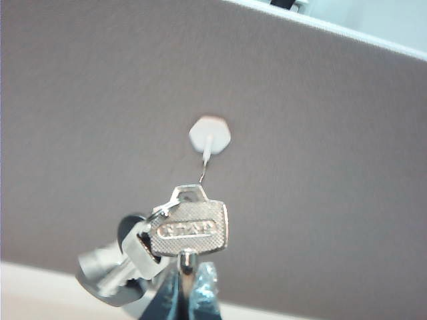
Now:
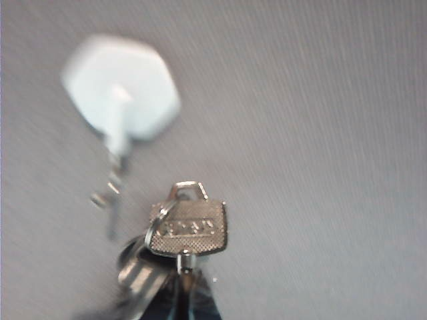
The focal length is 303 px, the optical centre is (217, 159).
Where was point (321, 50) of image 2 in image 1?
[287, 119]
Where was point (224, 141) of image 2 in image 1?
[250, 153]
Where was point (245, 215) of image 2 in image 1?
[260, 186]
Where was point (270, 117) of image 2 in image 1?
[269, 143]
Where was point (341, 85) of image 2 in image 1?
[298, 131]
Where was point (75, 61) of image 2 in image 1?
[193, 124]
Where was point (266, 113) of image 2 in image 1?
[267, 142]
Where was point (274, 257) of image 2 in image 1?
[276, 209]
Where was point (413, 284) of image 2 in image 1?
[356, 228]
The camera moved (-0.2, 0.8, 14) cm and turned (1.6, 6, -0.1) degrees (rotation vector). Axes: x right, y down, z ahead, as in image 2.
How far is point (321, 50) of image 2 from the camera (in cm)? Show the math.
In image 1: (287, 119)
Lens distortion: small
Corrected for the turn = (287, 119) rotated by (-1.6, -6, 0.1) degrees = (254, 128)
Disparity in y = 128 - 50 = 78 px
Pixels from centre = 128 - 159 = -31 px
Depth = (focal length * move down - pixels from centre * move ahead) / disparity = (303 * 0.8 - (-31) * 14) / 78 = (242.4 - (-434)) / 78 = 676.4 / 78 = 8.7 cm
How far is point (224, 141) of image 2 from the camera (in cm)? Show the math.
In image 1: (250, 153)
Lens distortion: small
Corrected for the turn = (250, 153) rotated by (-1.6, -6, 0.1) degrees = (218, 162)
Disparity in y = 162 - 141 = 21 px
Pixels from centre = 162 - 159 = 3 px
Depth = (focal length * move down - pixels from centre * move ahead) / disparity = (303 * 0.8 - 3 * 14) / 21 = (242.4 - 42) / 21 = 200.4 / 21 = 9.5 cm
